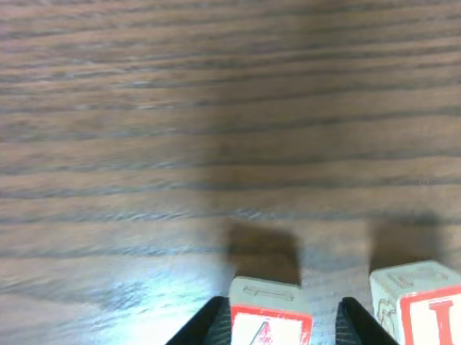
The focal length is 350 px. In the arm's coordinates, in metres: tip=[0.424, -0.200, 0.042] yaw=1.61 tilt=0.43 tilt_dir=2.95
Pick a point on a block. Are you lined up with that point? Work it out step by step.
Block: pixel (425, 297)
Spot straight below the gripper: (265, 268)
Error right in the picture ≈ 0.053 m
Error up in the picture ≈ -0.003 m
Picture right, in the arm's axes = (cos(yaw), sin(yaw)) = (cos(1.61), sin(1.61)) = (-0.039, 0.999)
Picture up, in the arm's axes = (-sin(yaw), cos(yaw)) = (-0.999, -0.039)
Move = error right × picture right + error up × picture up = 0.053 × (-0.039, 0.999) + (-0.003) × (-0.999, -0.039) = (0.001, 0.053) m
Target = tip + move = (0.424, -0.200) + (0.001, 0.053) = (0.425, -0.147) m
Length of the move = √(0.001² + 0.053²) = 0.053 m
Lined up (within 0.02 m)? 0.053 ≥ 0.02, so no
